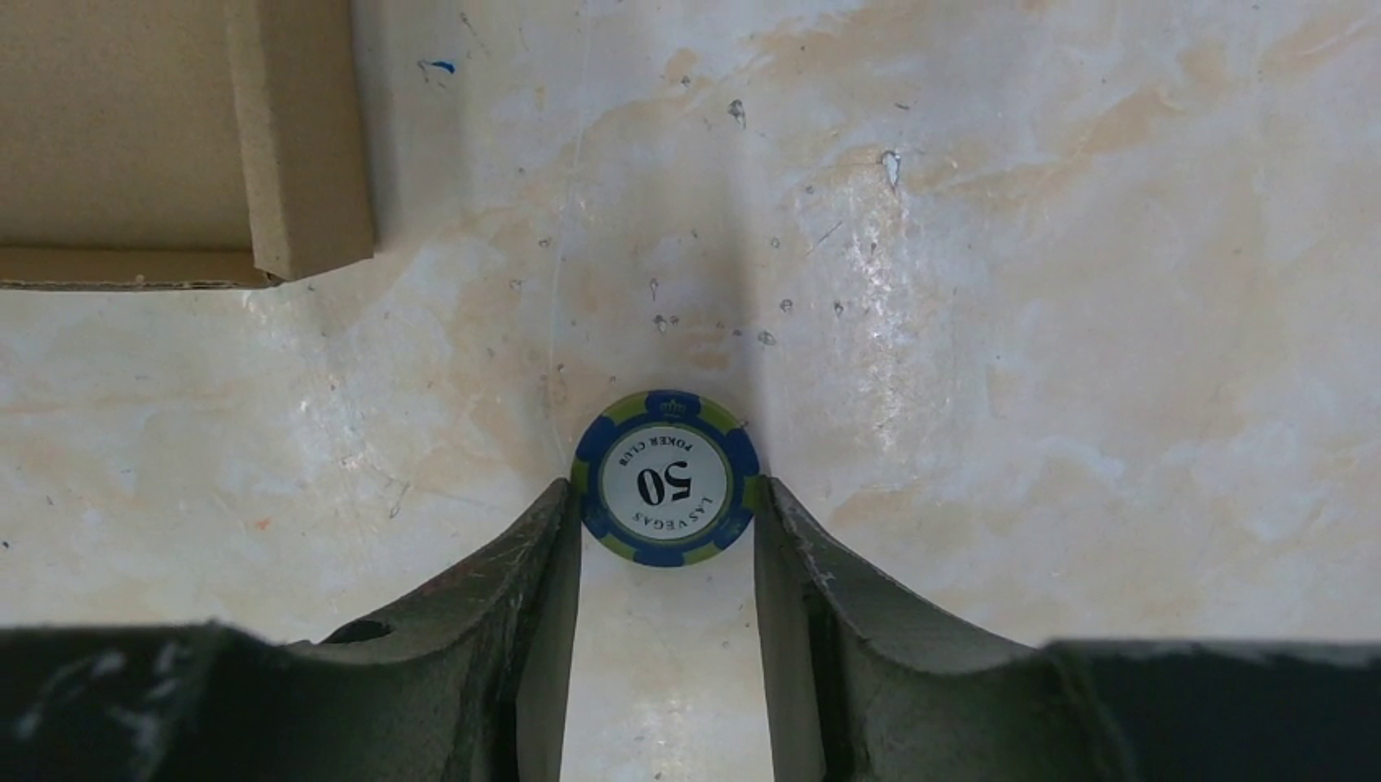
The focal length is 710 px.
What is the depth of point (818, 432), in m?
0.147
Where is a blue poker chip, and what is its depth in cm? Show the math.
Location: (663, 471)
Edges: (644, 393), (689, 562)
Size in the image = √((689 − 644)² + (562 − 393)²) = 175 px
Real size ≈ 3.8 cm
Distance from the camera = focal length × real size / size in the image = 710 × 3.8 / 175 = 15.4 cm
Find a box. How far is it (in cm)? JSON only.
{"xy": [184, 183], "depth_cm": 13.0}
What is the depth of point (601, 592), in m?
0.159
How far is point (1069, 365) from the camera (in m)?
0.142
